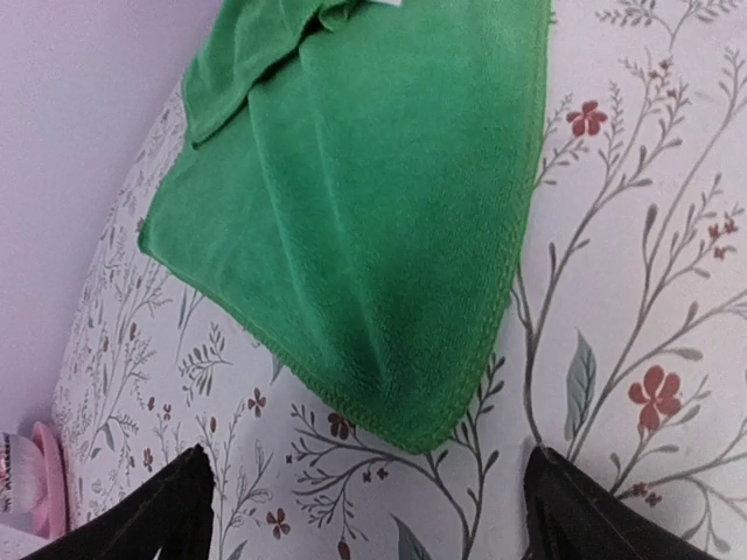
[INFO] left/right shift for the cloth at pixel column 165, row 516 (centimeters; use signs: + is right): -4
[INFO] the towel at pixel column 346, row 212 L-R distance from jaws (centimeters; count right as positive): -1
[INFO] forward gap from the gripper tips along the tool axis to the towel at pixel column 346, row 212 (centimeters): 9
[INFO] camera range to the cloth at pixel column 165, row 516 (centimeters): 7
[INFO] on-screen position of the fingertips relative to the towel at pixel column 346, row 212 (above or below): below
